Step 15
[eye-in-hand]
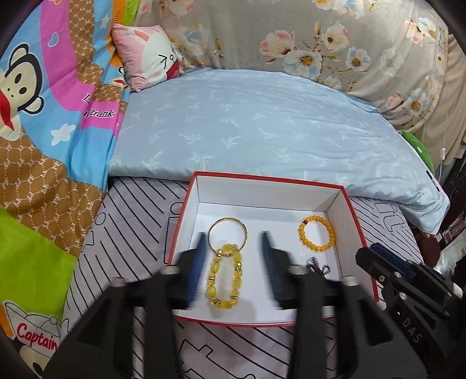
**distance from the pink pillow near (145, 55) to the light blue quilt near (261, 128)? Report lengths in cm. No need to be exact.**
59 centimetres

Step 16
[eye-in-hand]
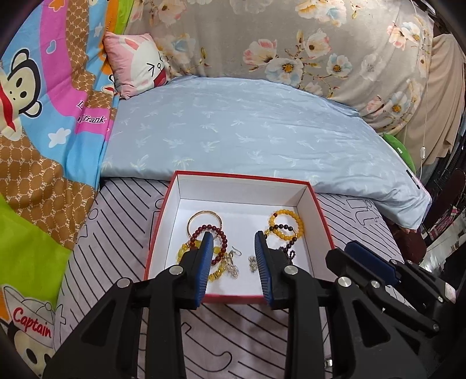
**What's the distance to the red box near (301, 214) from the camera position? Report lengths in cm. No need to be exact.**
31 centimetres

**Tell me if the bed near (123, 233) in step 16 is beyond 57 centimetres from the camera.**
no

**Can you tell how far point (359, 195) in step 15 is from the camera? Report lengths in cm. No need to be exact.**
31 centimetres

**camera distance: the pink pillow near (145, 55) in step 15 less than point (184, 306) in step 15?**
no

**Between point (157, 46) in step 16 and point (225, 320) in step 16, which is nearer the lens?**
point (225, 320) in step 16

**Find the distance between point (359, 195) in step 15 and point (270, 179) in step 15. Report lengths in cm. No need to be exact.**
22 centimetres

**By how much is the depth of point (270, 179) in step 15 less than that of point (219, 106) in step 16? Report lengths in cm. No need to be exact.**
33 centimetres

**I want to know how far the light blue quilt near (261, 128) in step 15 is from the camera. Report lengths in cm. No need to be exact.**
40 centimetres

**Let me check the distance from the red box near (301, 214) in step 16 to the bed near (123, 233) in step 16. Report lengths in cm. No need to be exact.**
31 centimetres

